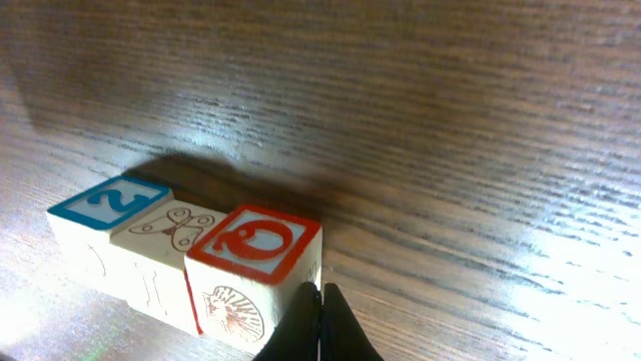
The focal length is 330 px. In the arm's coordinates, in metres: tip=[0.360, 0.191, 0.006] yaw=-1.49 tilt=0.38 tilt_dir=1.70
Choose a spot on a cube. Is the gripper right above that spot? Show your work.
Cube: pixel (254, 257)
Going straight down, the gripper lands at: (335, 264)
Error right in the image: about -0.016 m
Error up in the image: about 0.013 m
Image right, in the arm's axes = (cos(yaw), sin(yaw)) = (cos(-1.49), sin(-1.49)) = (0.081, -0.997)
Image up, in the arm's axes = (-sin(yaw), cos(yaw)) = (0.997, 0.081)
Move = error right * image right + error up * image up = -0.016 * (0.081, -0.997) + 0.013 * (0.997, 0.081) = (0.012, 0.017) m
Target = tip + move = (0.360, 0.191) + (0.012, 0.017) = (0.372, 0.208) m
Distance to move = sqrt(0.012^2 + 0.017^2) = 0.021 m
Lined up (within 0.02 m)? 0.021 >= 0.02, so no
